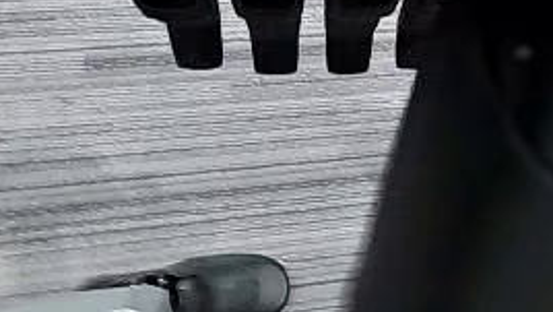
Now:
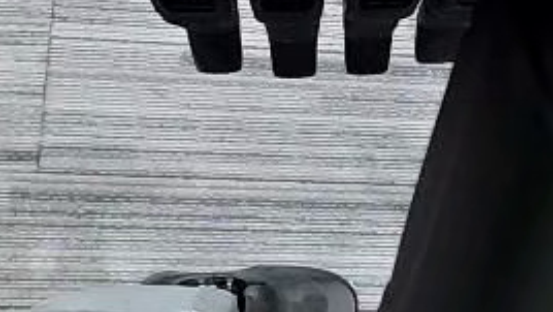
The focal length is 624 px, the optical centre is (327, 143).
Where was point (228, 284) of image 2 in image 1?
[159, 280]
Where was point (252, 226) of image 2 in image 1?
[179, 220]
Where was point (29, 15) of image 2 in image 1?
out of view
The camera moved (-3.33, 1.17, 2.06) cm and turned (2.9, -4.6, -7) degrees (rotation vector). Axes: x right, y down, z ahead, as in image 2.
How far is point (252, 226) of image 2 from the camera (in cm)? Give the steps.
Same point in image 1: (179, 220)
Lens distortion: small
Corrected for the turn = (179, 220) rotated by (-2.9, 4.6, 7) degrees = (220, 235)
Shift in x = 220 - 252 = -32 px
Pixels from centre = 220 - 327 = -107 px
Depth = (focal length * move right - pixels from centre * move ahead) / shift = (624 * (-3.33) - (-107) * 2.06) / (-32) = (-2077.92 - (-220.42)) / (-32) = -1857.5 / (-32) = 58.0 cm
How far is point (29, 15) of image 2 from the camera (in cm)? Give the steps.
Same point in image 1: out of view, so can't triangulate
Depth by eye ~ 59.4 cm
